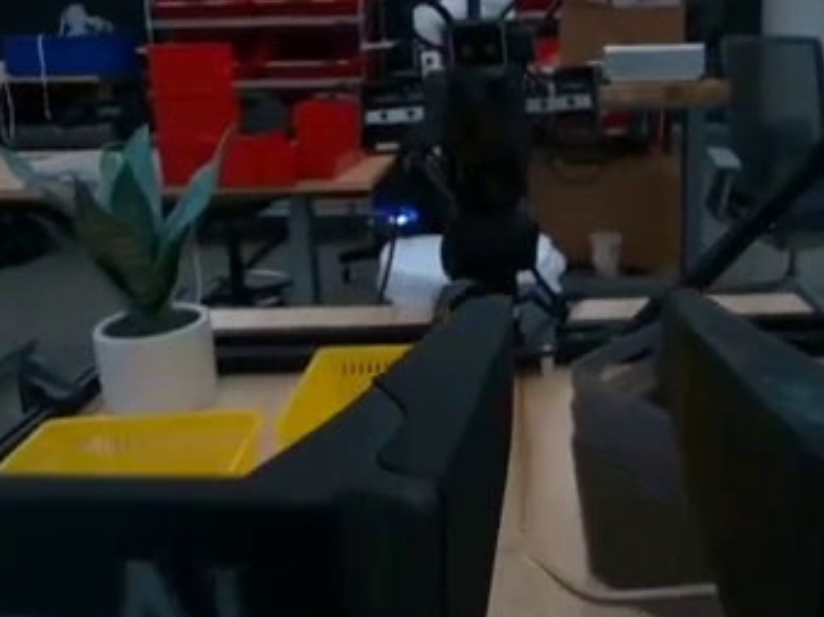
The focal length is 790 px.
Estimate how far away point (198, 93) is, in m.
2.150
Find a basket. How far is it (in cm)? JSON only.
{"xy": [179, 445], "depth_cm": 57.3}
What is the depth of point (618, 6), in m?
2.673
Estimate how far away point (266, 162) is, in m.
2.113
